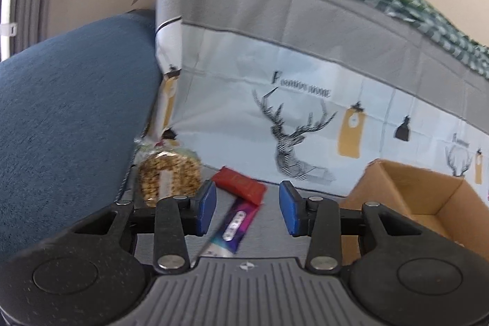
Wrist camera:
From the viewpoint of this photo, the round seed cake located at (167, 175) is 28.8 cm away.
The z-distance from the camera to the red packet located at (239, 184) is 37.7 cm.
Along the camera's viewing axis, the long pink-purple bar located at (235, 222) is 32.1 cm out.
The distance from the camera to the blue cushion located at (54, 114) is 15.8 cm.
